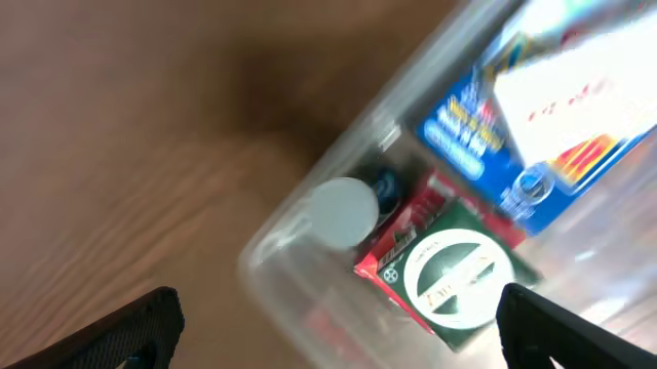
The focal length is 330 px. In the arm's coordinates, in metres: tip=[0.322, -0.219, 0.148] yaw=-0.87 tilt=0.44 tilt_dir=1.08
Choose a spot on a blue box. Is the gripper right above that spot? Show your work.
Blue box: at (493, 164)
Going straight down, the gripper lands at: (349, 256)
Offset right in the image: about 0.080 m
Offset up in the image: about 0.042 m
Image right, in the arm's axes = (cos(yaw), sin(yaw)) = (cos(-0.87), sin(-0.87)) = (0.645, -0.764)
Image up, in the arm's axes = (-sin(yaw), cos(yaw)) = (0.764, 0.645)
Move = offset right * image right + offset up * image up = 0.080 * (0.645, -0.764) + 0.042 * (0.764, 0.645) = (0.084, -0.034) m
Target = tip + move = (0.322, -0.219) + (0.084, -0.034) = (0.406, -0.253) m
Length of the move = sqrt(0.084^2 + (-0.034)^2) = 0.091 m
Lined up (within 0.02 m)? 0.091 >= 0.02, so no
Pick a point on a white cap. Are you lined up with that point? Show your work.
White cap: at (343, 211)
Going straight down, the gripper lands at: (349, 256)
Offset right in the image: about -0.002 m
Offset up in the image: about 0.020 m
Image right, in the arm's axes = (cos(yaw), sin(yaw)) = (cos(-0.87), sin(-0.87)) = (0.645, -0.764)
Image up, in the arm's axes = (-sin(yaw), cos(yaw)) = (0.764, 0.645)
Move = offset right * image right + offset up * image up = -0.002 * (0.645, -0.764) + 0.020 * (0.764, 0.645) = (0.014, 0.014) m
Target = tip + move = (0.322, -0.219) + (0.014, 0.014) = (0.336, -0.205) m
Length of the move = sqrt(0.014^2 + 0.014^2) = 0.01980 m
Lined up (within 0.02 m)? 0.01980 < 0.02, so yes
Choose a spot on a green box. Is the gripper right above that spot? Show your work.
Green box: at (457, 277)
Going straight down, the gripper lands at: (349, 256)
Offset right in the image: about 0.054 m
Offset up in the image: about -0.020 m
Image right, in the arm's axes = (cos(yaw), sin(yaw)) = (cos(-0.87), sin(-0.87)) = (0.645, -0.764)
Image up, in the arm's axes = (-sin(yaw), cos(yaw)) = (0.764, 0.645)
Move = offset right * image right + offset up * image up = 0.054 * (0.645, -0.764) + (-0.020) * (0.764, 0.645) = (0.020, -0.054) m
Target = tip + move = (0.322, -0.219) + (0.020, -0.054) = (0.342, -0.273) m
Length of the move = sqrt(0.020^2 + (-0.054)^2) = 0.058 m
Lined up (within 0.02 m)? 0.058 >= 0.02, so no
